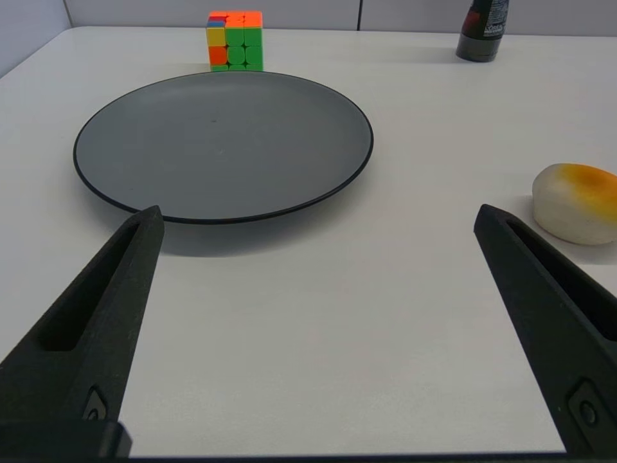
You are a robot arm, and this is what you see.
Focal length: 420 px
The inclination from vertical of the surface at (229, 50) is 0°.
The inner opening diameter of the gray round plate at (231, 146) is 207 millimetres.
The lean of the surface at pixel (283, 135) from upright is 87°.
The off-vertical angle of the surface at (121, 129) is 68°.
